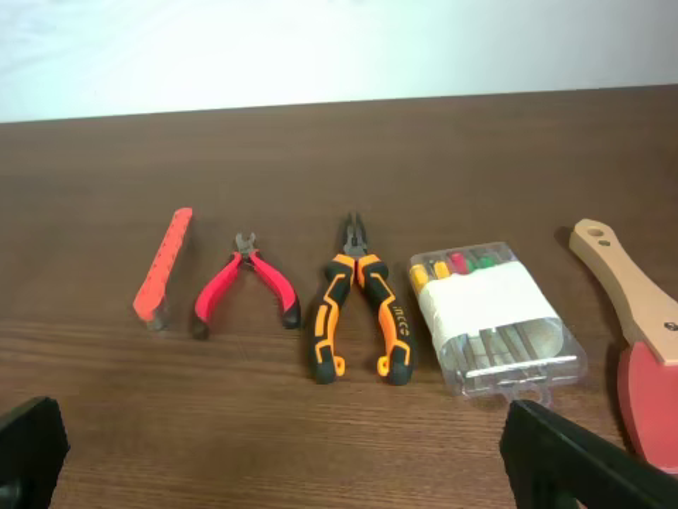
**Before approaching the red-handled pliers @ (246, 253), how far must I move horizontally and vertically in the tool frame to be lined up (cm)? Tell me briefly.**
Move 2.7 cm to the left and 8.0 cm down.

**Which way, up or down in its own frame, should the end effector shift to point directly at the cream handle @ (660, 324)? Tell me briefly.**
The gripper should go down.

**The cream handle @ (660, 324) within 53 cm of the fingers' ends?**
yes

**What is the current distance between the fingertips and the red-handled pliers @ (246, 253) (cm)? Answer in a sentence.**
The gap from the gripper tips to the red-handled pliers @ (246, 253) is around 27.0 cm.

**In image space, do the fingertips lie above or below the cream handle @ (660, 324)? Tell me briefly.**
The fingertips appear below the cream handle @ (660, 324) in the picture.

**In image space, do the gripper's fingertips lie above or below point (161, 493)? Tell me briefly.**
The gripper's fingertips appear above point (161, 493) in the photo.

